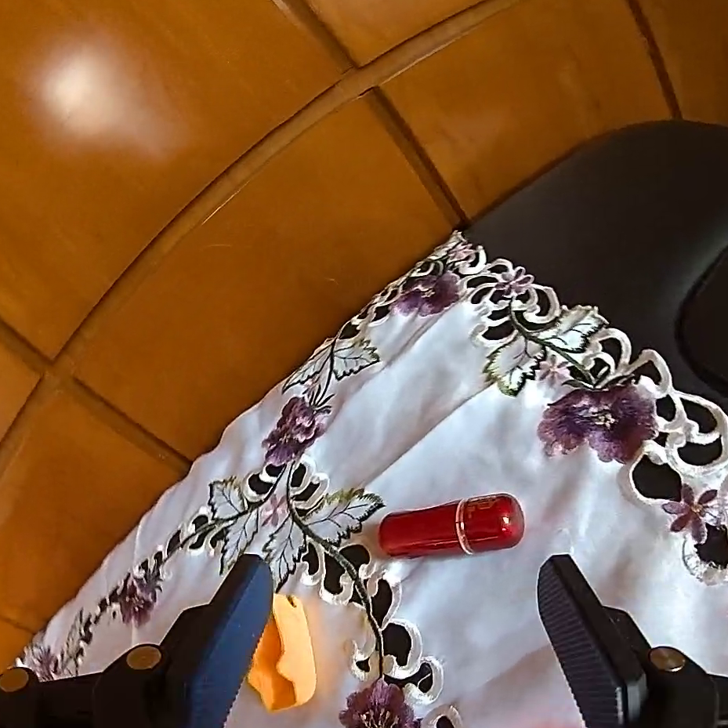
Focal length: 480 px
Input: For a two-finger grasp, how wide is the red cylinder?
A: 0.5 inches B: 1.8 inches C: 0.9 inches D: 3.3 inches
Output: C: 0.9 inches
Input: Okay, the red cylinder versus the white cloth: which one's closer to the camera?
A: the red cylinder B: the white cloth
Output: A: the red cylinder
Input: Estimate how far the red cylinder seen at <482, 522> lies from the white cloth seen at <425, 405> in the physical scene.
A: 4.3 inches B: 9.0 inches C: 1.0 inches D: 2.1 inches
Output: A: 4.3 inches
